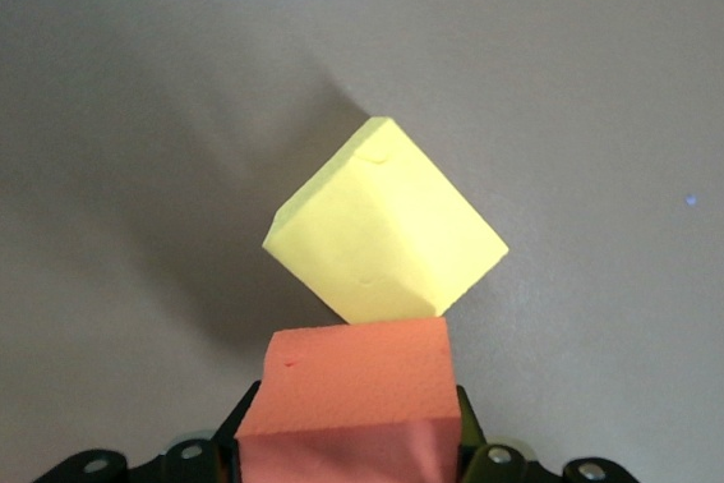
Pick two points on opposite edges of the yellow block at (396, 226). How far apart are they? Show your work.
True size ≈ 5.8 cm
Edge pixels: (323, 301), (446, 177)
Size in the image = √((446 - 323)² + (301 - 177)²) = 175 px
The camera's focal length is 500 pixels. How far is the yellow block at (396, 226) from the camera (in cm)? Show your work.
Depth = focal length · true size / size in the image = 500 · 5.8 / 175 = 16.6 cm
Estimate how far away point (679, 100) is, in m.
0.231
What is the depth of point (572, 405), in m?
0.264
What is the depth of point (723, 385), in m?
0.274
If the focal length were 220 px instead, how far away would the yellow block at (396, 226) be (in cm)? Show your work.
Depth = focal length · true size / size in the image = 220 · 5.8 / 175 = 7.3 cm
